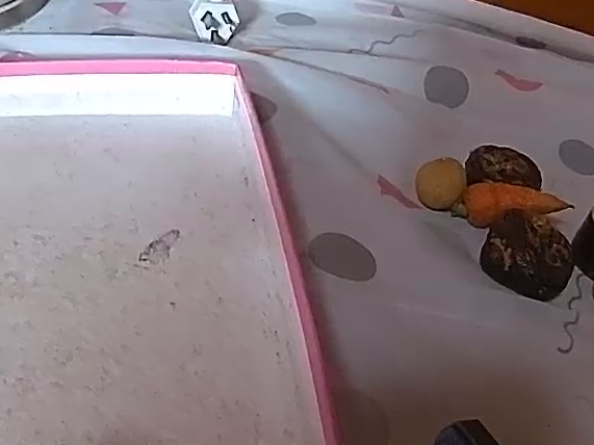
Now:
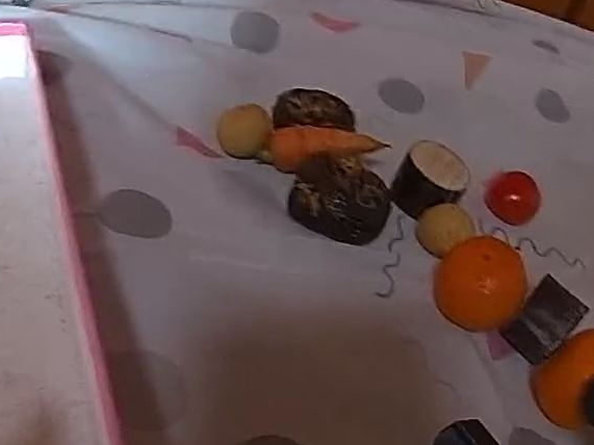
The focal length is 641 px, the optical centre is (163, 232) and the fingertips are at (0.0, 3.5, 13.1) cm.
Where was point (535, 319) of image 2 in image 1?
out of view
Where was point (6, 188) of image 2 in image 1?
[222, 224]
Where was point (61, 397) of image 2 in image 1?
[275, 427]
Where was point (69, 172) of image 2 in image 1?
[288, 213]
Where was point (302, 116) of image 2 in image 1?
[494, 173]
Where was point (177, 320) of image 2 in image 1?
[380, 362]
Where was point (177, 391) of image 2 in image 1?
[379, 429]
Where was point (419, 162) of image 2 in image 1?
out of view
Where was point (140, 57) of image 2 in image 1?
[342, 105]
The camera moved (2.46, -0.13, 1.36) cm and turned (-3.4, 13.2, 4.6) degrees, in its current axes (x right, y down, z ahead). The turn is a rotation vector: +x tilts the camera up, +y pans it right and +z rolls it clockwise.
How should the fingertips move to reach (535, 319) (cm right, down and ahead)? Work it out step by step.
Match in image 1: out of view, so can't triangulate
Depth by eye ≈ 22.2 cm
Right of the camera ≈ 14.8 cm
Down from the camera ≈ 3.5 cm
From the fingertips = (right, down, depth) - fingertips = (14.8, 3.5, 22.2) - (0.0, 3.5, 13.1) = (14.8, 0.0, 9.1) cm
Between the fingers? no
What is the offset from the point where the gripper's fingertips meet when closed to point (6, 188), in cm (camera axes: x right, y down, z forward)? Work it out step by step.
Match in image 1: (222, 224)
Lens distortion: small
Corrected for the turn = (222, 224) rotated by (3.4, -13.2, -4.6) degrees = (71, 187)
Parallax in x = 71 - 6 = 65 px
Pixels from centre = 71 - 163 = -92 px
Depth = (focal length * move right - pixels from centre * move ahead) / parallax = (641 * 2.46 - (-92) * 1.36) / 65 = (1576.86 - (-125.12)) / 65 = 1701.98 / 65 = 26.2 cm
Right of the camera ≈ -6.6 cm
Down from the camera ≈ -1.8 cm
From the fingertips = (right, down, depth) - fingertips = (-6.6, -1.8, 26.2) - (0.0, 3.5, 13.1) = (-6.6, -5.3, 13.1) cm
Between the fingers? no
